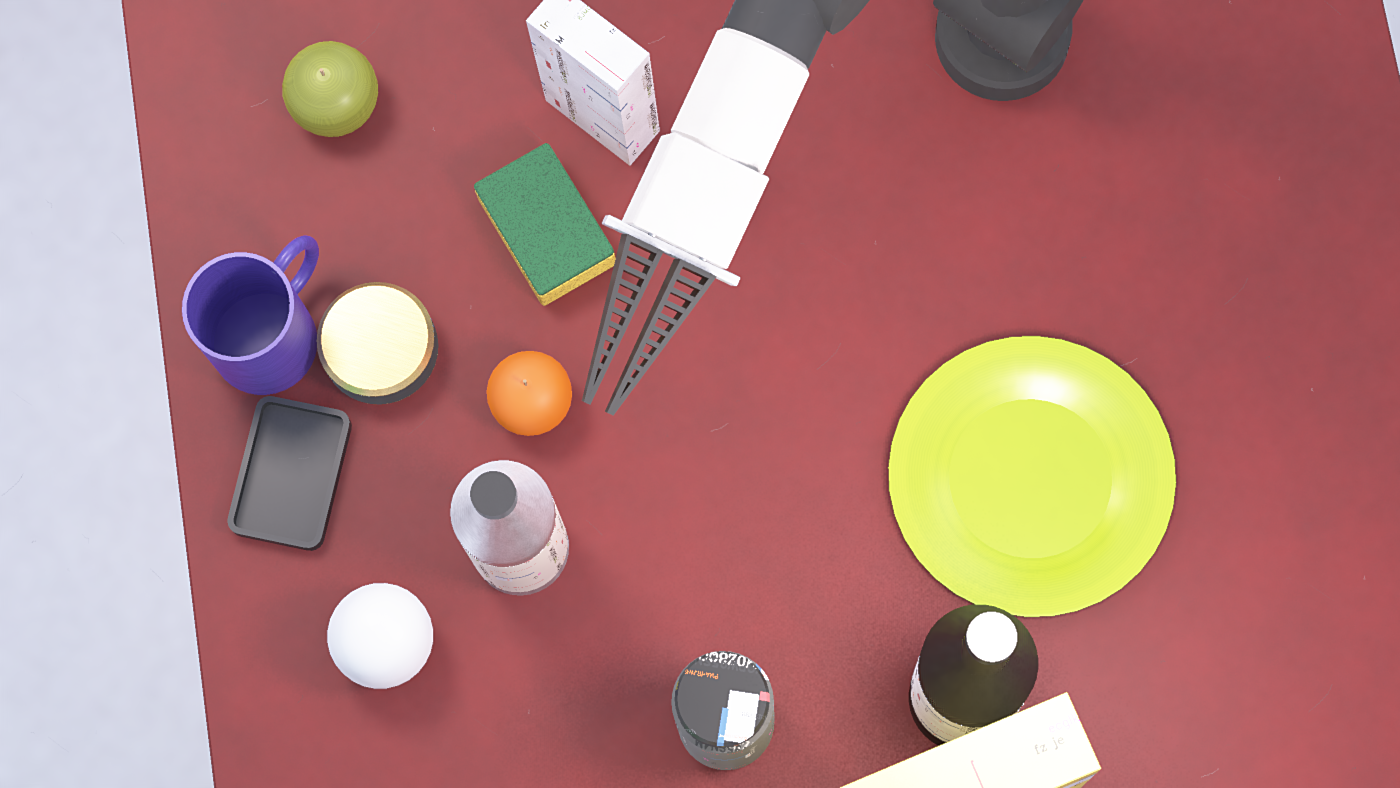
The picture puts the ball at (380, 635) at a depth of 1.99 m.
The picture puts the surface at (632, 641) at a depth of 2.06 m.
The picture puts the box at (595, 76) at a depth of 1.98 m.
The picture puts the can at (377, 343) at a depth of 2.07 m.
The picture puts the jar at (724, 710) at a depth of 1.90 m.
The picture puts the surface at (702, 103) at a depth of 1.72 m.
